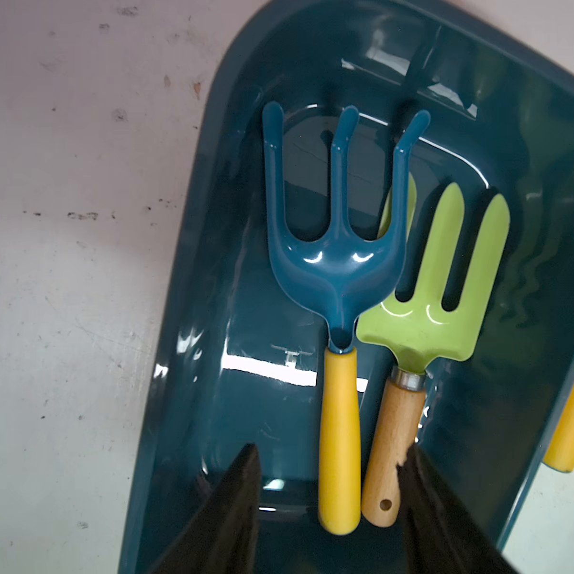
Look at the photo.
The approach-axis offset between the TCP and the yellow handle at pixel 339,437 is 2.3 in.
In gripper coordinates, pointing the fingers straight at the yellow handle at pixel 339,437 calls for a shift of 0.2 in to the right and 2.4 in down.
